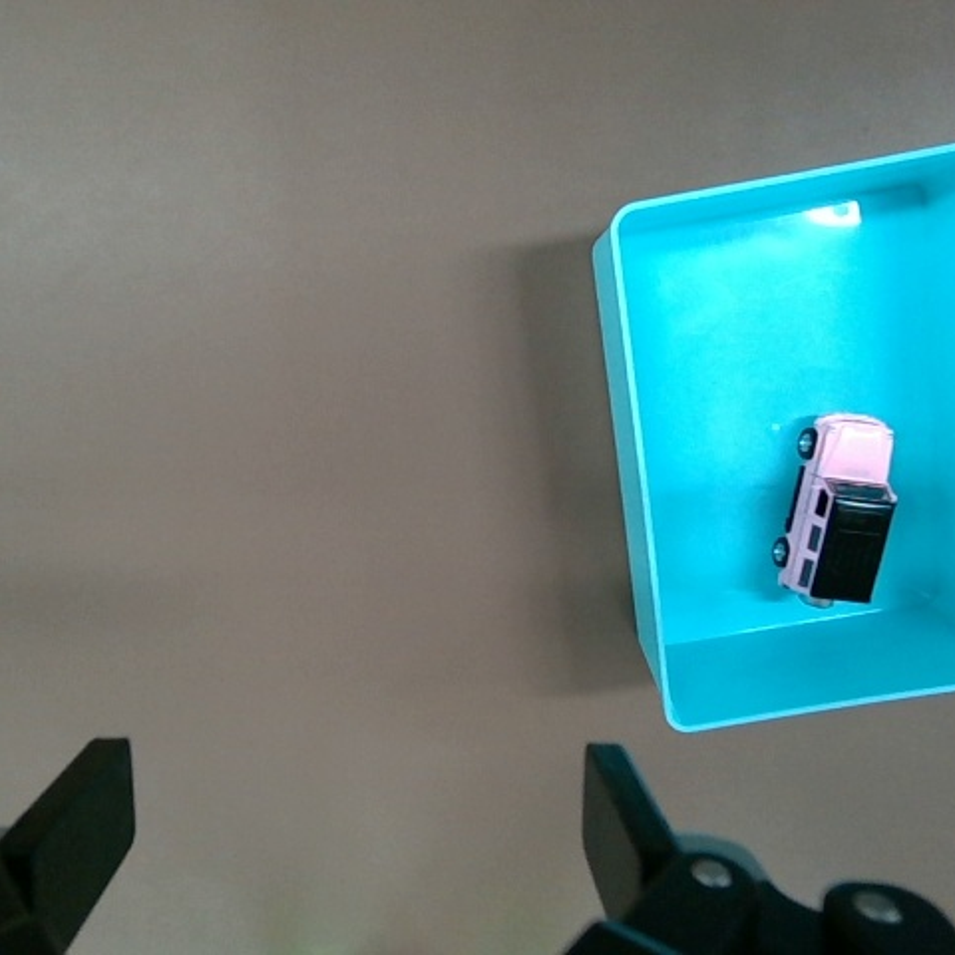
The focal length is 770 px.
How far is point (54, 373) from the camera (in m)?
0.540
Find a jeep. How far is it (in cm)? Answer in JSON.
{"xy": [838, 512], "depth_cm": 50.0}
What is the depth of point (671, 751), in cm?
59.6
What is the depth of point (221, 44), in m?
0.494
